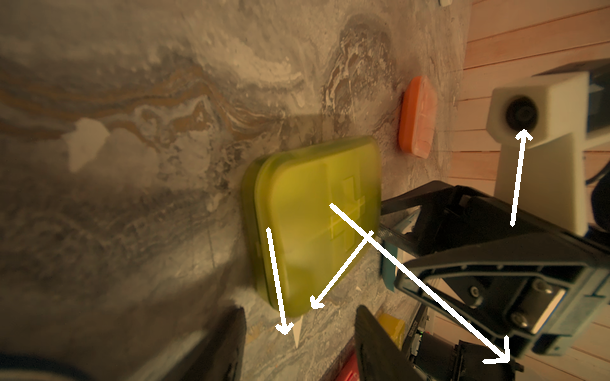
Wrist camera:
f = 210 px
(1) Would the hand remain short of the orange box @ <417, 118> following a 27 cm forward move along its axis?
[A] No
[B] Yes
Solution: [A]
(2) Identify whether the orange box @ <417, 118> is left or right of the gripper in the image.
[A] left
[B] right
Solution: [B]
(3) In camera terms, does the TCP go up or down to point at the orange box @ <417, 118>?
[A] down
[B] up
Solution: [B]
